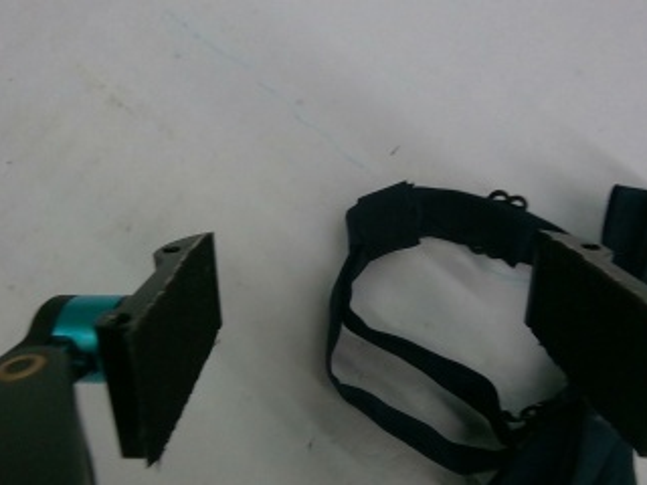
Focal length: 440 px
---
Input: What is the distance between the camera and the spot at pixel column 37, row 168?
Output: 15.3 cm
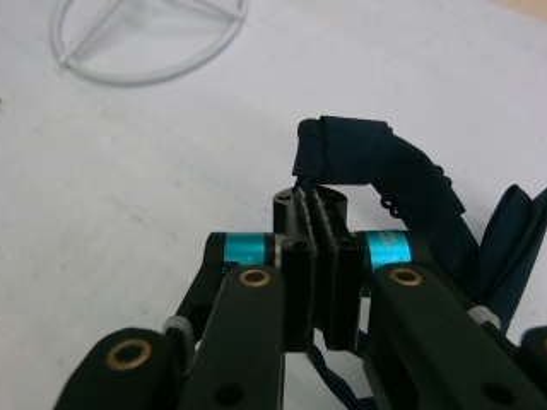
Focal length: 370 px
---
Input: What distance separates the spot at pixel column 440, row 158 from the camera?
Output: 19.2 cm
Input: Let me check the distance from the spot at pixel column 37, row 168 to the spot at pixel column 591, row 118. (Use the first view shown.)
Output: 19.6 cm
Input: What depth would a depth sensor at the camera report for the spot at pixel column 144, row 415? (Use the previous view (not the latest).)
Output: 6.6 cm
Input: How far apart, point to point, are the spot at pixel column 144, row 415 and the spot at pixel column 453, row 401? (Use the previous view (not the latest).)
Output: 9.9 cm
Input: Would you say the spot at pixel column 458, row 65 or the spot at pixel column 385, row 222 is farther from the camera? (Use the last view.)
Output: The spot at pixel column 458, row 65
